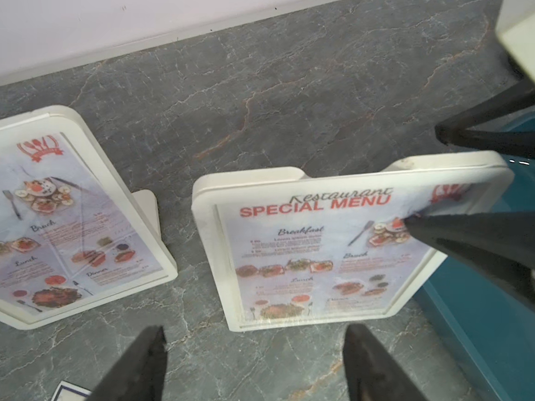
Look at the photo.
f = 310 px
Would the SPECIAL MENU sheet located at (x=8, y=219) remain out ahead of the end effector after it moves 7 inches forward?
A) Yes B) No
B

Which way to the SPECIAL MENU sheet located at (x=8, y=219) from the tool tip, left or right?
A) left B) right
A

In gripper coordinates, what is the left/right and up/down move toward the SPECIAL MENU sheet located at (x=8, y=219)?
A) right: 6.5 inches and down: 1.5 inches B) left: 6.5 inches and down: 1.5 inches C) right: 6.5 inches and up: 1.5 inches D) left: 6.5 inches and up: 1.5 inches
B

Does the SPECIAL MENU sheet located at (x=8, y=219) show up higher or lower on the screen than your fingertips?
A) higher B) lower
A

